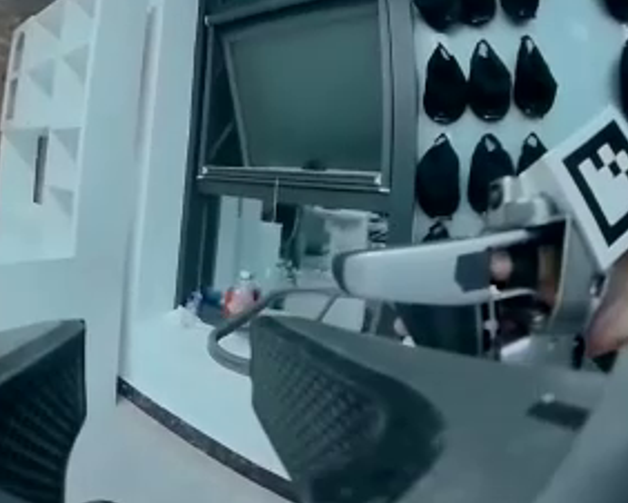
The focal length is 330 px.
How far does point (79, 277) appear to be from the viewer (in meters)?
1.032

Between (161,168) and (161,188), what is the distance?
90 millimetres

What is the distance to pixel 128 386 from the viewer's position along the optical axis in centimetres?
140.8

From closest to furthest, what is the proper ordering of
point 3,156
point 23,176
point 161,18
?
point 161,18 → point 3,156 → point 23,176

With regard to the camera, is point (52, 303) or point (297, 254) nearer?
point (52, 303)

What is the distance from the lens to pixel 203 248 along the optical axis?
164.4 centimetres

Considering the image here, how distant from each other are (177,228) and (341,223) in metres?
0.733

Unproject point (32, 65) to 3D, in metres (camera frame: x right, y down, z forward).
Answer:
(-1.306, -0.859, 1.039)

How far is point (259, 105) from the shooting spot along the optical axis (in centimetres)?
154.3

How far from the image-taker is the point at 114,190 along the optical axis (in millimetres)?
1099

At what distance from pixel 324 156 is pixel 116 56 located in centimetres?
99.7

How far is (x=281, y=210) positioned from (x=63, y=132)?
103.7cm

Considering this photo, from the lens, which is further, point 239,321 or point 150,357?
point 150,357

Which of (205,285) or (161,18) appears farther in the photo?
(205,285)

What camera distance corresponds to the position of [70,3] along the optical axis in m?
0.895

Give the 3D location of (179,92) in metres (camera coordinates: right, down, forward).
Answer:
(-0.564, -0.701, 1.294)

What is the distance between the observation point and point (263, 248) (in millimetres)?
1665

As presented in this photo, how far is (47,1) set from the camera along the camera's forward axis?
50.05 inches

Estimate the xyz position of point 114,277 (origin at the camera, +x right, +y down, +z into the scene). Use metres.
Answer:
(-0.760, 0.140, 1.196)

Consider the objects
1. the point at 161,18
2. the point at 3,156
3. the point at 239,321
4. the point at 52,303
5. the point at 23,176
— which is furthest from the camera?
the point at 23,176

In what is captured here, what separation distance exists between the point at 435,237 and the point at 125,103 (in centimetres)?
122.3

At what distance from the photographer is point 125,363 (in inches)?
55.20

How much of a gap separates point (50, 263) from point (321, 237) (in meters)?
1.105
